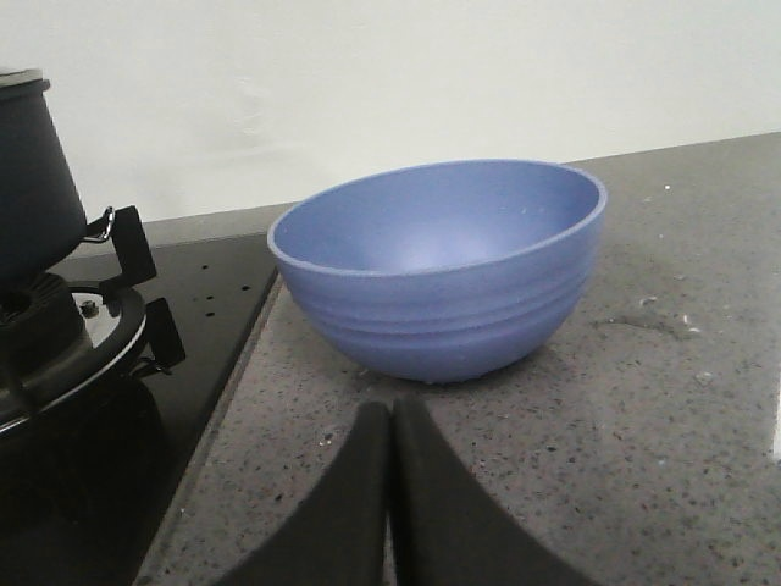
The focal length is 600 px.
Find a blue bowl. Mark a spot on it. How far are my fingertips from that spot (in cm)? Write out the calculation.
Where the fingertips would meet: pixel (398, 442), depth ≈ 11.7 cm
Blue bowl: pixel (435, 271), depth ≈ 20.8 cm
Forward = object depth - fingertip depth = 20.8 - 11.7 = 9.1 cm
Right of the fingertips ≈ 1.3 cm
Down from the fingertips ≈ -3.5 cm
Total distance = sqrt(forward^2 + right^2 + down^2) = sqrt(9.1^2 + 1.3^2 + (-3.5)^2) = 9.8 cm
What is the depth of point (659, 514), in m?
0.190
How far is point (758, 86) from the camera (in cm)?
56.9
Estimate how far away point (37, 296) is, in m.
0.317
